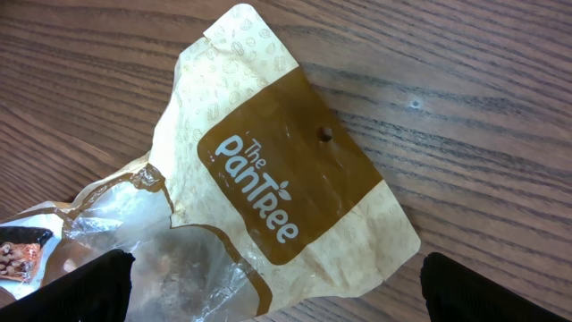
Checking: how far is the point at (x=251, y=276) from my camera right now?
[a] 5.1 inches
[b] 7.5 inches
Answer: a
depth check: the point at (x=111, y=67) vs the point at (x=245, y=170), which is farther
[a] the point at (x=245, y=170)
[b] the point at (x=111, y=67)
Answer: b
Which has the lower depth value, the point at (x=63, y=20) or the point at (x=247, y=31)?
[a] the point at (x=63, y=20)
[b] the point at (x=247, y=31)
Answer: b
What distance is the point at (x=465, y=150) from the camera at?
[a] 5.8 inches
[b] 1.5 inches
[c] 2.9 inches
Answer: a
